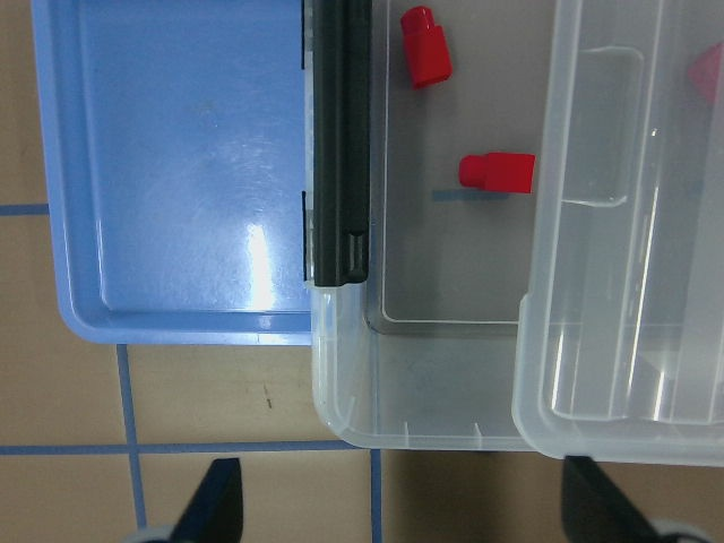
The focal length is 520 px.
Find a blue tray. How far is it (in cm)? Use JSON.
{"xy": [172, 98], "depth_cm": 45.7}
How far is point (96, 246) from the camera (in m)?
0.48
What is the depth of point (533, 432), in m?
0.33
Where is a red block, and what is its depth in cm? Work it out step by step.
Pixel: (425, 44)
Opposite edges: (405, 50), (446, 41)
Apparent size = √((446 - 405)² + (50 - 41)²) = 42 px
True size ≈ 3.3 cm
Depth = focal length · true size / apparent size = 520 · 3.3 / 42 = 40.9 cm
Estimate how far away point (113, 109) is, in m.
0.46
